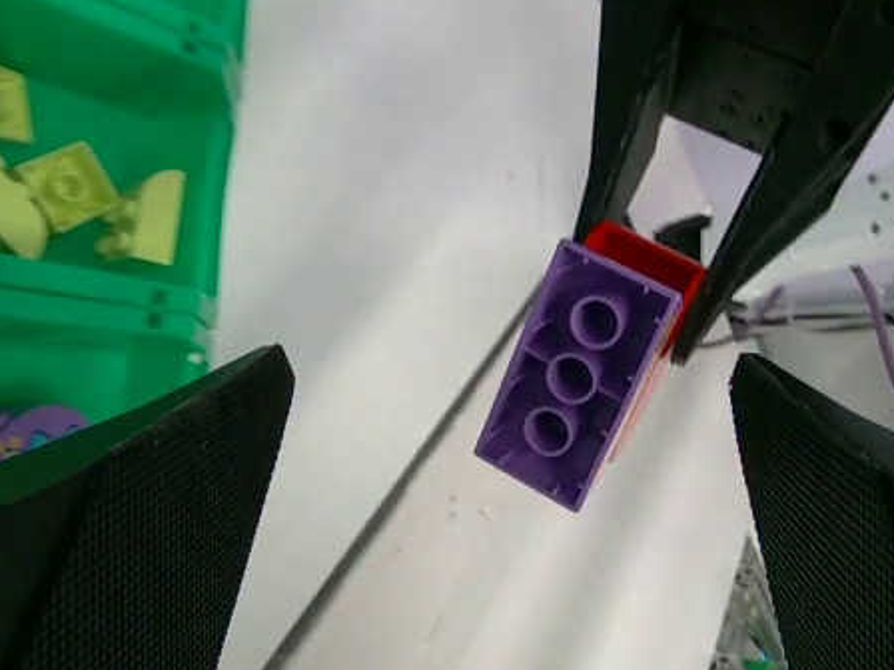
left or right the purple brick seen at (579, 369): right
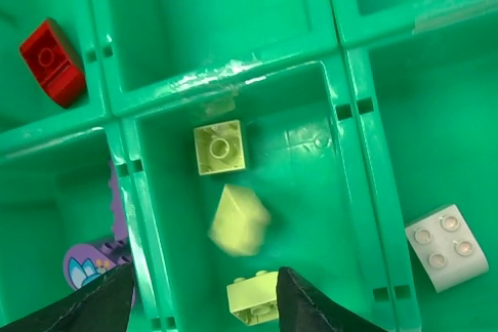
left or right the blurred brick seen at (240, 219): right
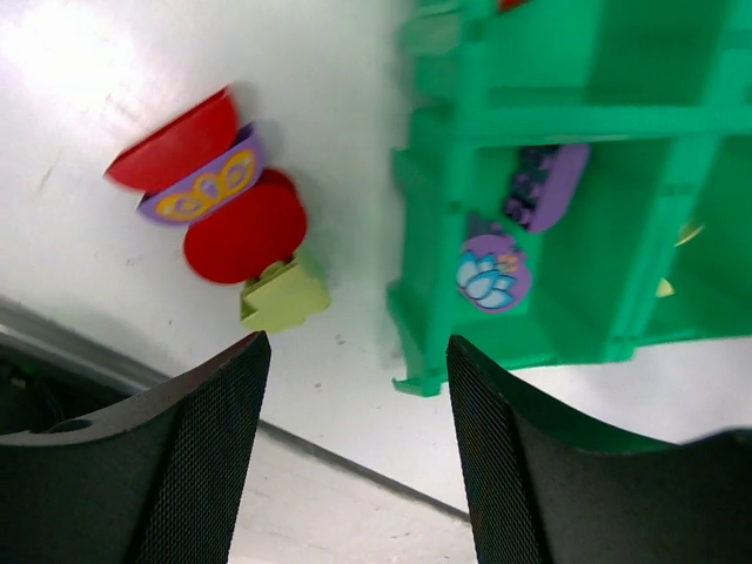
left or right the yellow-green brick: left
